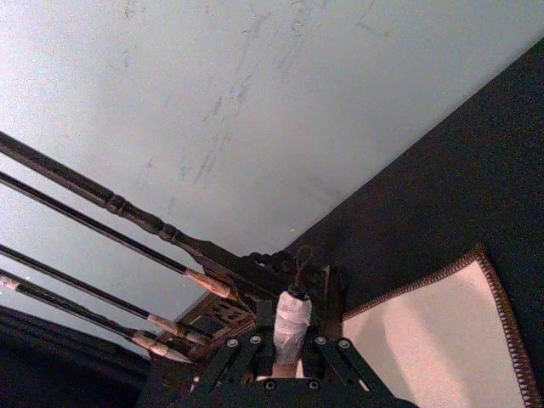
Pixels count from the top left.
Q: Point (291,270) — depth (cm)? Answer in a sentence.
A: The distance from the camera to point (291,270) is 28.2 centimeters.
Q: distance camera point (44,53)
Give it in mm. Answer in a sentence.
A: The range from the camera to point (44,53) is 340 millimeters.
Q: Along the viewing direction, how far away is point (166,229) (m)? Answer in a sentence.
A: From the lens, point (166,229) is about 0.239 meters away.
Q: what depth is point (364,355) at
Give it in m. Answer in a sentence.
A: Point (364,355) appears at a camera distance of 0.241 meters.
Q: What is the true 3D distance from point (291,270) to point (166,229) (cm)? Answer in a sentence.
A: In the real scene, point (291,270) and point (166,229) are separated by 10.8 centimeters, point to point.
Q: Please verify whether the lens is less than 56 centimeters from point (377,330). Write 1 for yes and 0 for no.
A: 1
